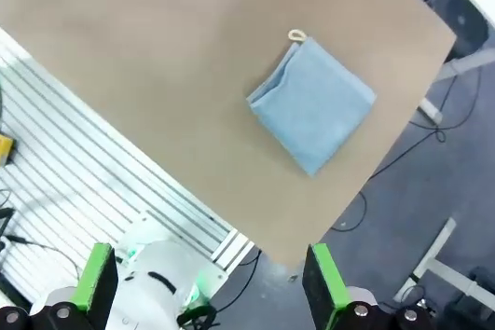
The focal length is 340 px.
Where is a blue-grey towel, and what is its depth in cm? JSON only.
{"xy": [312, 104], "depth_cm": 55.3}
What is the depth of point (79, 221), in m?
0.739
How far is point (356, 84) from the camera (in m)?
0.546
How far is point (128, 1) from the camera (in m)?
0.589
